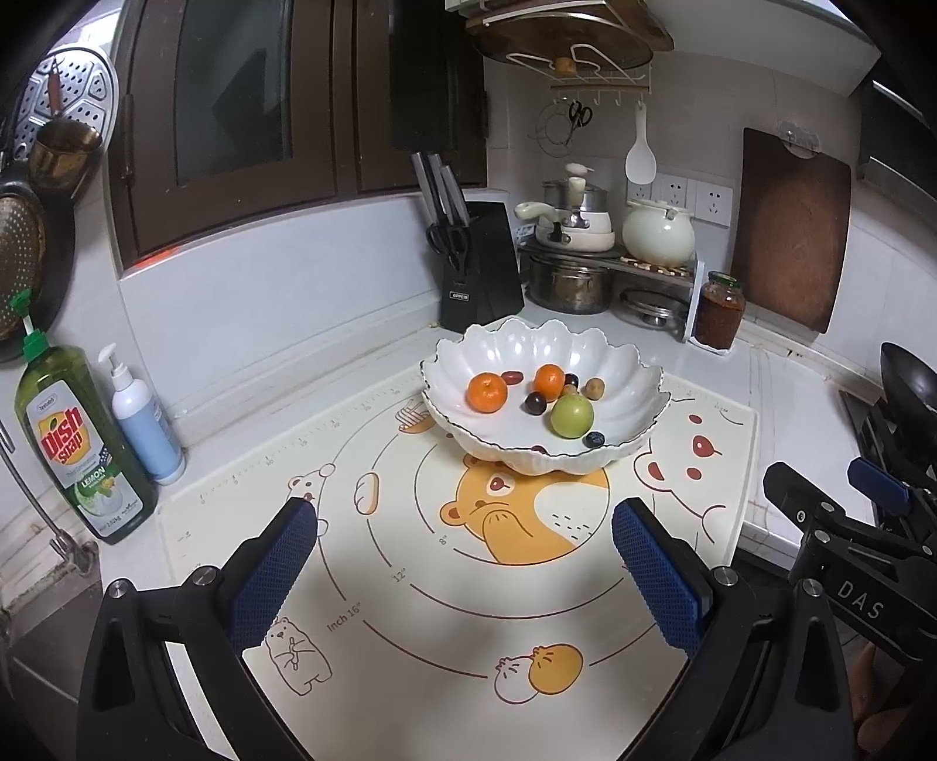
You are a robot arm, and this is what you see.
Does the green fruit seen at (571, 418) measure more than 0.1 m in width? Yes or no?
no
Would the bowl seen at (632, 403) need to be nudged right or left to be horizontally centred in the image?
left
